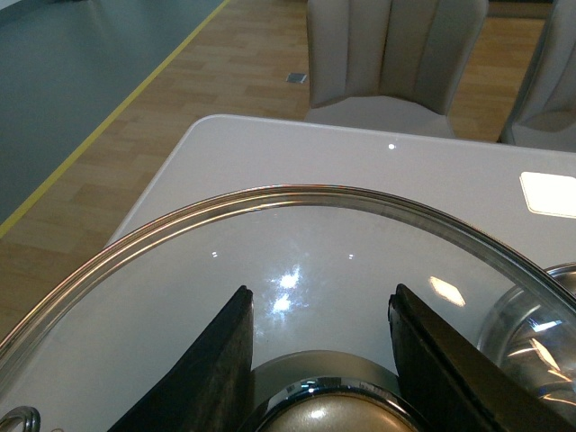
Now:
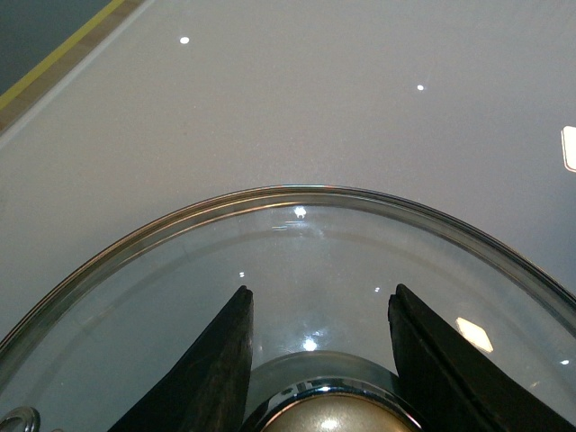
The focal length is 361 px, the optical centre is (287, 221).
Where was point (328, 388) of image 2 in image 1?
moved
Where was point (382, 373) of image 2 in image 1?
on the gripper
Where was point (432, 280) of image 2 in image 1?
hidden
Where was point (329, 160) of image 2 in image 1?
hidden
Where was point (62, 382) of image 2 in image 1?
out of view
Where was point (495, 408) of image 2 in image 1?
on the gripper
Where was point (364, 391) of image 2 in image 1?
on the gripper
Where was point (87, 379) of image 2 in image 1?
out of view
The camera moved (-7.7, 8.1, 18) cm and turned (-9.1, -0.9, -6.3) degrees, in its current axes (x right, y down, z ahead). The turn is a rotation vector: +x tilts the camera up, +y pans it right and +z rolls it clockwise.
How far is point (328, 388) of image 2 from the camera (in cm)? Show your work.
Match in image 1: it moved, so can't triangulate
Estimated depth ≈ 7.3 cm
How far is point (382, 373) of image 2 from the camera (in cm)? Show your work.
Match in image 1: it moves with the camera, so can't triangulate
Estimated depth ≈ 9.1 cm
